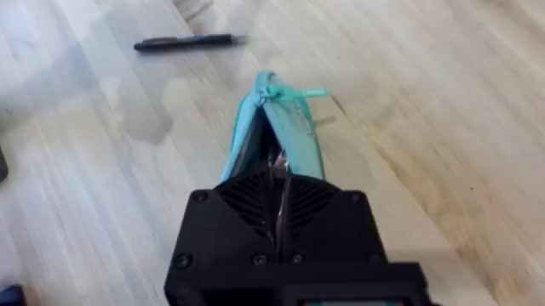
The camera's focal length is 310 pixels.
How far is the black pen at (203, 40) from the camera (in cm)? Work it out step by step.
Actual size ≈ 14.4 cm
Edges: (133, 46), (246, 38)
Size in the image = √((246 − 133)² + (46 − 38)²) = 113 px
Distance = focal length × actual size / size in the image = 310 × 14.4 / 113 = 39.5 cm
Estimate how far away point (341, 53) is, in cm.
36.3
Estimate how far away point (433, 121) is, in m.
0.33
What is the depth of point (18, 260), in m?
0.35
